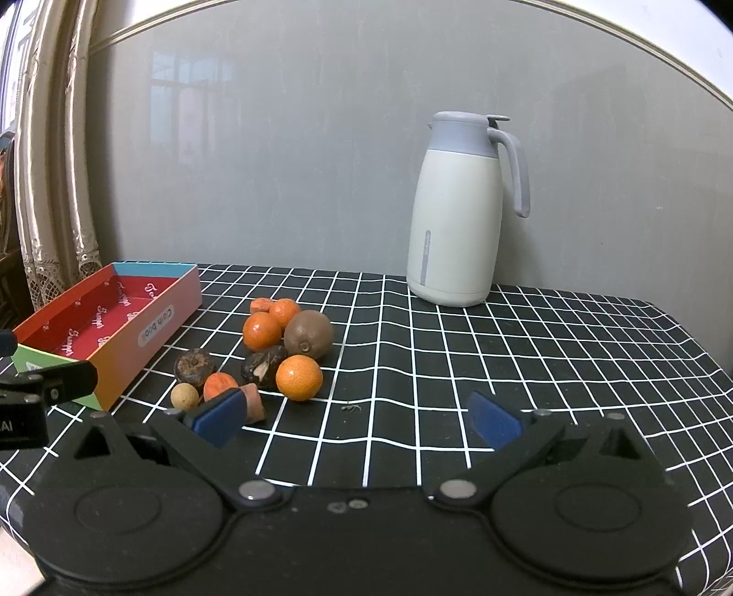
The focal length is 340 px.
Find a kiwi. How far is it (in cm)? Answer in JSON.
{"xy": [309, 332], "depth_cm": 33.0}
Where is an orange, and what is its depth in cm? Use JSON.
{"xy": [298, 377], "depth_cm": 27.7}
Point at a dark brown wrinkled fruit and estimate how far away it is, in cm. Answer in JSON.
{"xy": [260, 365], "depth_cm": 29.1}
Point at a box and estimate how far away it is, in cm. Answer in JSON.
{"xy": [120, 313], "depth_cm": 40.7}
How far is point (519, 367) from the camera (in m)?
0.346
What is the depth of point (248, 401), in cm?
25.1
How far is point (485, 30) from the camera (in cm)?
39.6
